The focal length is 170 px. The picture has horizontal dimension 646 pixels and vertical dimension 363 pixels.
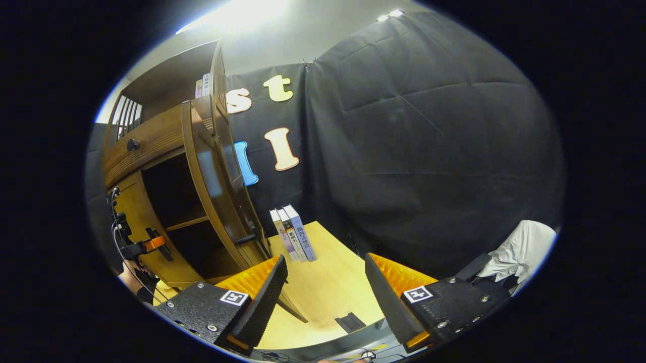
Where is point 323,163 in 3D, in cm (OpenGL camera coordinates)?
(-0.3, 17.5, -112.8)

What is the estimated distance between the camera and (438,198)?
1.697 ft

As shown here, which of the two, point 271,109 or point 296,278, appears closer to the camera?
point 296,278

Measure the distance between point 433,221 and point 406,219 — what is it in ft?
0.47

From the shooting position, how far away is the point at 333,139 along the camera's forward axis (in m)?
0.96

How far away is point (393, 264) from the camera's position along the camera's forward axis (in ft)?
0.35

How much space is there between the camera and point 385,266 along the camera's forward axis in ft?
0.35

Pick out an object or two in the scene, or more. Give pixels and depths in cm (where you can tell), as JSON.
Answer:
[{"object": "shoe cabinet", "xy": [156, 151]}, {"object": "light wooden table", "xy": [328, 287], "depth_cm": 46.1}]

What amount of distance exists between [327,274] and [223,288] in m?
0.56

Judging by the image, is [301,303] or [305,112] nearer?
[301,303]

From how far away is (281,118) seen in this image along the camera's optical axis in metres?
1.03

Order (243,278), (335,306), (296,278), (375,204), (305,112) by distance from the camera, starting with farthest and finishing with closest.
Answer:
(305,112) > (375,204) > (296,278) > (335,306) > (243,278)

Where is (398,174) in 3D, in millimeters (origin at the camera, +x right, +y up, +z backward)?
(324, 56, -651)

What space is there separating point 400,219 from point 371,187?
232 millimetres

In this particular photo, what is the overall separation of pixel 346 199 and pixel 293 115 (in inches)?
30.37

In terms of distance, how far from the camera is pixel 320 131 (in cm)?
100.1

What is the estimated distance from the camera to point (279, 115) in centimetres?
102.0

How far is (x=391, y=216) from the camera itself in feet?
2.41
